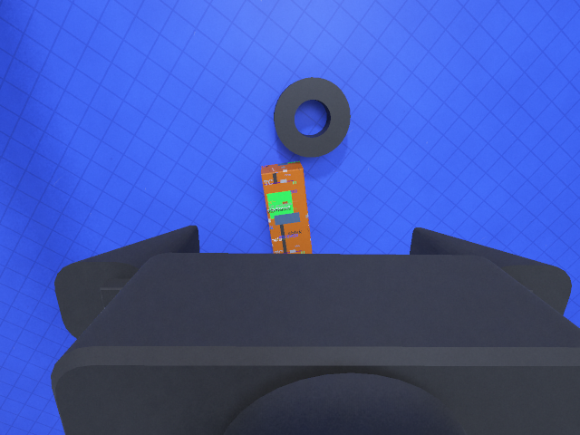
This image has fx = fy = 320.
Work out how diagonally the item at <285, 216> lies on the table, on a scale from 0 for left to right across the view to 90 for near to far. 83°.
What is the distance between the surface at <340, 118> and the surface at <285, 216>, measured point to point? 99 millimetres.
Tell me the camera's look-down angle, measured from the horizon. 69°.
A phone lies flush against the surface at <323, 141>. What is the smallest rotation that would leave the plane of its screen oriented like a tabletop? 0°.
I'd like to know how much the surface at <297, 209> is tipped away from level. 0°.
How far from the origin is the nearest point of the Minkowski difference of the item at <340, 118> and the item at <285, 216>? 8 millimetres.
